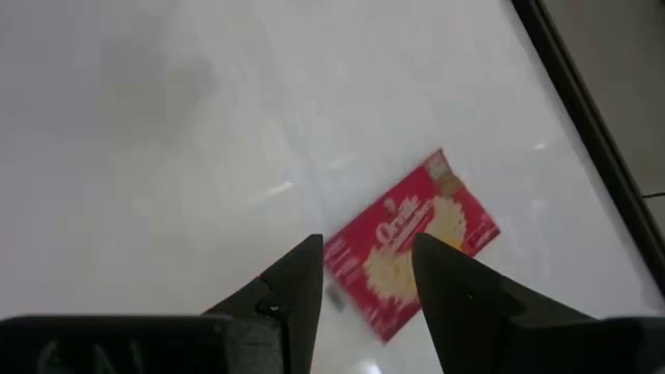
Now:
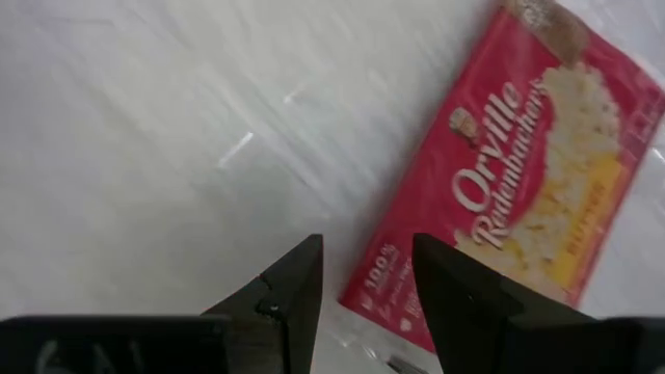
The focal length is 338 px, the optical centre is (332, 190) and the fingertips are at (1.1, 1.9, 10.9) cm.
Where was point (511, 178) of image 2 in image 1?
[404, 234]
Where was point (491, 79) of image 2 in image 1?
[408, 191]
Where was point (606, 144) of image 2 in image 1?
[456, 238]
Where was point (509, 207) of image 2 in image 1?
[399, 246]
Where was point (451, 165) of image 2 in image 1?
[379, 220]
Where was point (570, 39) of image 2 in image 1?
[450, 187]
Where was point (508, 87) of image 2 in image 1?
[415, 197]
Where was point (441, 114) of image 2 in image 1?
[381, 199]
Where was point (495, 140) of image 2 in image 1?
[401, 217]
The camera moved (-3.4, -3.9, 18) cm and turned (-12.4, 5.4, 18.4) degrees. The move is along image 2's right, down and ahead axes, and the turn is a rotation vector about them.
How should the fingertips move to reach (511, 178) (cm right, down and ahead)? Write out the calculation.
Match in image 1: (404, 234)
Lens distortion: small
With the camera's turn undone = (404, 234) rotated by (12.4, -5.4, -18.4) degrees = (370, 142)
Parallax in x = 370 - 511 = -141 px
Pixels from centre = 370 - 332 = 38 px
Depth = (focal length × move right - pixels from centre × move ahead) / parallax = (338 × (-3.4) - 38 × 18) / (-141) = (-1149.2 - 684) / (-141) = -1833.2 / (-141) = 13.0 cm
Right of the camera = (x - centre x) × depth / focal length = (511 - 332) × 13.0 / 338 = 6.9 cm
Down from the camera = (y - centre y) × depth / focal length = (178 - 190) × 13.0 / 338 = -0.5 cm
Offset = (right, down, depth) - fingertips = (6.9, -0.5, 13.0) - (1.1, 1.9, 10.9) = (5.8, -2.4, 2.1) cm
Between the fingers? no
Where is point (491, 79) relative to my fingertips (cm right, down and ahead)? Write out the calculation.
Match in image 1: (408, 191)
Lens distortion: small
With the camera's turn undone = (408, 191) rotated by (12.4, -5.4, -18.4) degrees = (362, 99)
Parallax in x = 362 - 491 = -129 px
Pixels from centre = 362 - 332 = 30 px
Depth = (focal length × move right - pixels from centre × move ahead) / parallax = (338 × (-3.4) - 30 × 18) / (-129) = (-1149.2 - 540) / (-129) = -1689.2 / (-129) = 13.1 cm
Right of the camera = (x - centre x) × depth / focal length = (491 - 332) × 13.1 / 338 = 6.2 cm
Down from the camera = (y - centre y) × depth / focal length = (79 - 190) × 13.1 / 338 = -4.3 cm
Offset = (right, down, depth) - fingertips = (6.2, -4.3, 13.1) - (1.1, 1.9, 10.9) = (5.1, -6.2, 2.2) cm
Between the fingers? no
